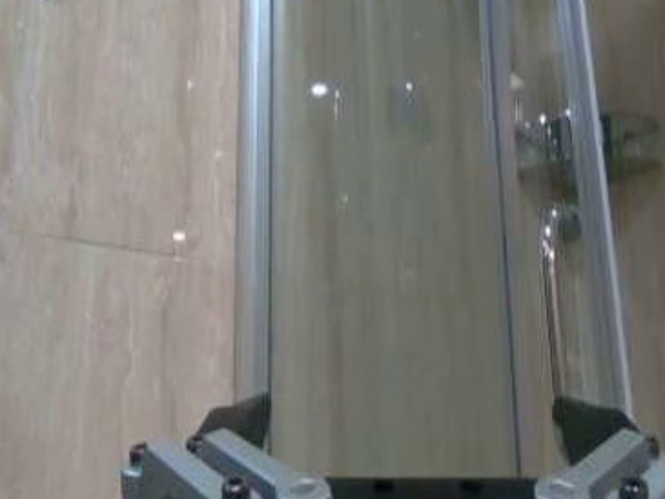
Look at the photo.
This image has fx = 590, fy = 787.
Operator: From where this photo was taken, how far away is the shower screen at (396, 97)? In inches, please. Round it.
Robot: 26
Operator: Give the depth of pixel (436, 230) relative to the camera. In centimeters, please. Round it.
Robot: 57
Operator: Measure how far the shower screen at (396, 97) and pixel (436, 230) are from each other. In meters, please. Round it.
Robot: 0.14
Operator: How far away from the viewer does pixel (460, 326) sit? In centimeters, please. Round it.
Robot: 53
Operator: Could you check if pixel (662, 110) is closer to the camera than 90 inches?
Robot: Yes
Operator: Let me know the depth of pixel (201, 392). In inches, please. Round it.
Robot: 29
